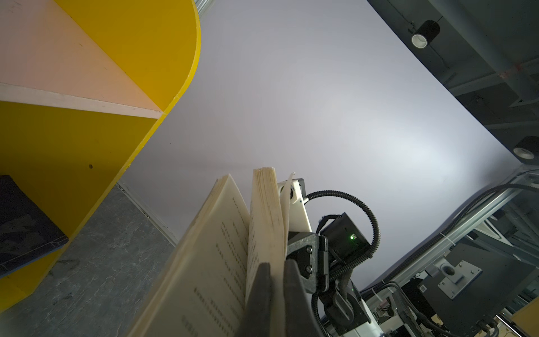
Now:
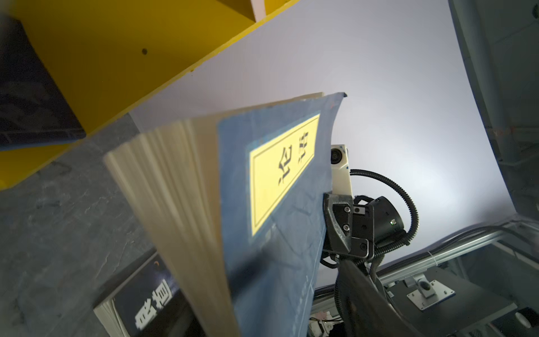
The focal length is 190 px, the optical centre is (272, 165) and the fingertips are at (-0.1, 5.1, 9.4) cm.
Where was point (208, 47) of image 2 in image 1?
[131, 148]
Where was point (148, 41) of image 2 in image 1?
[91, 158]
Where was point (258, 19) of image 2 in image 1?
[157, 117]
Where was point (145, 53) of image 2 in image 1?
[91, 167]
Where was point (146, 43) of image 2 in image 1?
[89, 160]
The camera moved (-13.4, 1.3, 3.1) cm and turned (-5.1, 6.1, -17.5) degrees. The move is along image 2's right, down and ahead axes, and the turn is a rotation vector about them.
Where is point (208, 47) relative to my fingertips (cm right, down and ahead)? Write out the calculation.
Match in image 1: (131, 148)
Lens distortion: small
With the camera's turn undone = (131, 148) rotated by (5.1, -6.1, 17.5) degrees = (109, 79)
Shift in x = 109 - 208 = -99 px
Pixels from centre = 109 - 272 = -163 px
Depth = (focal length × move right - pixels from centre × move ahead) / shift = (190 × (-13.4) - (-163) × 3.1) / (-99) = (-2546 - (-505.3)) / (-99) = -2040.7 / (-99) = 20.6 cm
Right of the camera ≈ -7.0 cm
Down from the camera ≈ -12.1 cm
From the fingertips = (right, down, depth) - fingertips = (-7.0, -12.1, 20.6) - (-0.1, 5.1, 9.4) = (-6.9, -17.2, 11.2) cm
If I closed now, would that point be between the fingertips? no
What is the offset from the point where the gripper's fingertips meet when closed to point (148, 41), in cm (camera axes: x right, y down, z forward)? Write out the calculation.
Match in image 1: (91, 158)
Lens distortion: small
With the camera's turn undone = (91, 158) rotated by (5.1, -6.1, 17.5) degrees = (59, 74)
Shift in x = 59 - 148 = -89 px
Pixels from centre = 59 - 272 = -213 px
Depth = (focal length × move right - pixels from centre × move ahead) / shift = (190 × (-13.4) - (-213) × 3.1) / (-89) = (-2546 - (-660.3)) / (-89) = -1885.7 / (-89) = 21.2 cm
Right of the camera ≈ -13.9 cm
Down from the camera ≈ -13.1 cm
From the fingertips = (right, down, depth) - fingertips = (-13.9, -13.1, 21.2) - (-0.1, 5.1, 9.4) = (-13.8, -18.2, 11.8) cm
If I closed now, would that point be between the fingertips? no
